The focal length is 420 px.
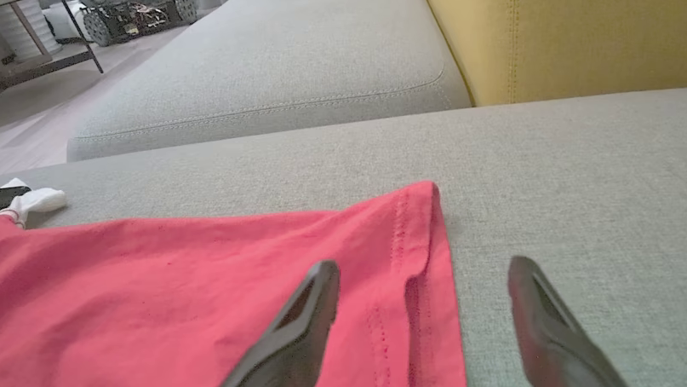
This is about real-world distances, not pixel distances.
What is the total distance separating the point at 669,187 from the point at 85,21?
11.538 feet

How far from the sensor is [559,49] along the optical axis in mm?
436

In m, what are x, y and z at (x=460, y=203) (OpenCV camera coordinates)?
(0.065, 0.005, 0.227)

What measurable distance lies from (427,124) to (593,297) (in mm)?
209

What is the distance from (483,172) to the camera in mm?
251

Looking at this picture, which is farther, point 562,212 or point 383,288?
point 562,212

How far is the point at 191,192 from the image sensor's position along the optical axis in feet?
1.00

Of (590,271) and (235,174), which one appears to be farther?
(235,174)

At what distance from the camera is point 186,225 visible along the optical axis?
0.792 feet

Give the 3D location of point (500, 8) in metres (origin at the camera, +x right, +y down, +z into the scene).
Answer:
(0.171, -0.201, 0.454)

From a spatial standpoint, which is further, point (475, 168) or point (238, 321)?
point (475, 168)

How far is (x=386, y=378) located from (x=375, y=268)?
5.6 centimetres

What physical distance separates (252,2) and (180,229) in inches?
37.14

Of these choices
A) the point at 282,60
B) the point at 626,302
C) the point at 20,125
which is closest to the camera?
the point at 626,302

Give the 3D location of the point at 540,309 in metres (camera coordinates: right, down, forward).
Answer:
(0.041, 0.024, 0.082)

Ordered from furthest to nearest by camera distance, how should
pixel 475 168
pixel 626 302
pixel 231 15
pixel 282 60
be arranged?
pixel 231 15 > pixel 282 60 > pixel 475 168 > pixel 626 302

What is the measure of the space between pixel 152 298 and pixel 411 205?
127mm

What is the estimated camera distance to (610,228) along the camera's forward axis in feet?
0.62

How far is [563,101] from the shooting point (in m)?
0.34

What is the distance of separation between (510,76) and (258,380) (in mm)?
485

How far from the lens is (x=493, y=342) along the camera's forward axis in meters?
0.15

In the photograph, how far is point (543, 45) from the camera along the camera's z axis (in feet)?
1.44

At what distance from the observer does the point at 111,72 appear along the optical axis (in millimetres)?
2394
